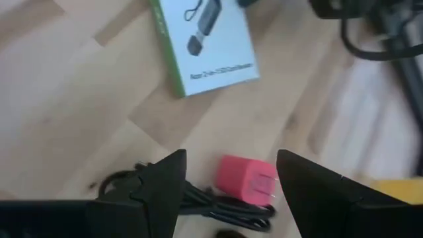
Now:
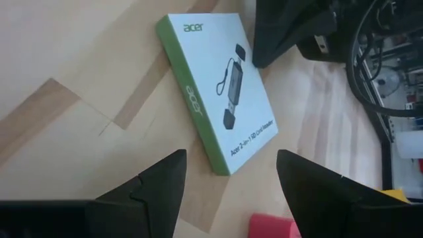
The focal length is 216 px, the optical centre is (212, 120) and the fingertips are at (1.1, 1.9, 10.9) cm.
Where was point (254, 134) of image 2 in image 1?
[225, 69]
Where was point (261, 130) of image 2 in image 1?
[235, 69]
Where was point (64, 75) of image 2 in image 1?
out of view
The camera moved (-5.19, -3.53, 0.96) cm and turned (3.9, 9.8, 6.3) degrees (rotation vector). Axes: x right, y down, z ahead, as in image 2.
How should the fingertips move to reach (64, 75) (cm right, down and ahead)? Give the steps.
Match in image 1: out of view, so can't triangulate
Depth by eye ≈ 10.4 cm
Right of the camera = (x - centre x) × depth / focal length = (64 - 212) × 10.4 / 216 = -7.1 cm
Down from the camera = (y - centre y) × depth / focal length = (75 - 120) × 10.4 / 216 = -2.2 cm
From the fingertips = (right, down, depth) - fingertips = (-7.1, -2.2, 10.4) - (1.1, 1.9, 10.9) = (-8.2, -4.1, -0.5) cm
Would closing now pinch that exact spot? no
